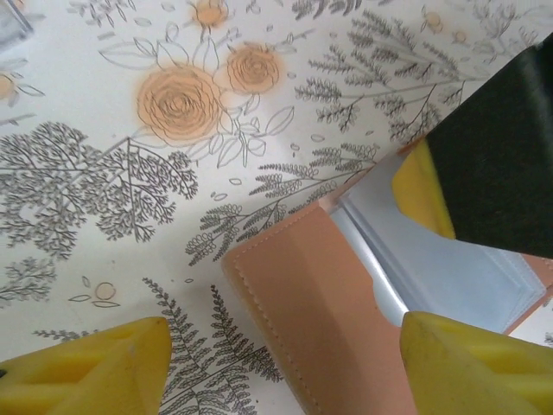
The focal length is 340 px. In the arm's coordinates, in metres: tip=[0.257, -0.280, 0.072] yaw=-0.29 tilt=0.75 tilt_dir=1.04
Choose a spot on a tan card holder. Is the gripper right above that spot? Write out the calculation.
Tan card holder: at (298, 277)
Where the gripper would land: (268, 324)
Offset right in the picture ≈ 0.013 m
Offset up in the picture ≈ 0.017 m
Picture right, in the arm's axes = (cos(yaw), sin(yaw)) = (cos(-0.29), sin(-0.29)) = (0.958, -0.286)
Picture up, in the arm's axes = (-sin(yaw), cos(yaw)) = (0.286, 0.958)
Move = offset right × picture right + offset up × picture up = 0.013 × (0.958, -0.286) + 0.017 × (0.286, 0.958) = (0.017, 0.013) m
Target = tip + move = (0.257, -0.280) + (0.017, 0.013) = (0.274, -0.267) m
Distance to move = √(0.017² + 0.013²) = 0.021 m
Lined up (within 0.02 m)? 0.021 ≥ 0.02, so no
